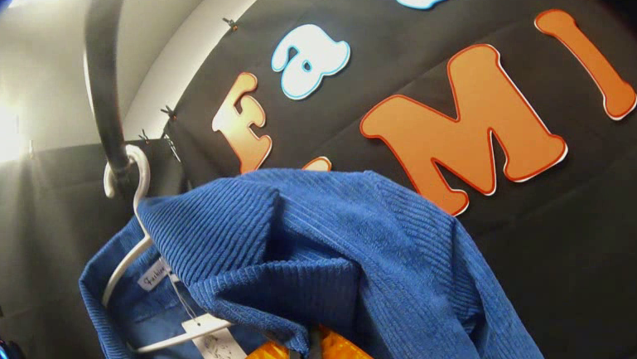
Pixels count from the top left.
What's the extra depth of the surface at [101, 205] beyond the rail located at [103, 58]? Tell me briefly.
58.1 centimeters farther.
What's the extra depth of the surface at [379, 203] beyond the jacket located at [364, 264]? Tell me briefly.
2.6 centimeters farther.
What's the extra depth of the surface at [166, 120] beyond the surface at [511, 185]? Tell me briefly.
65.0 centimeters farther.
What's the extra depth of the surface at [138, 86] beyond the surface at [282, 269]? Tell me briefly.
148.0 centimeters farther.
Compute the depth of the surface at [386, 26] in camera coordinates. Tell me briefly.
Estimated at 53.0 centimeters.
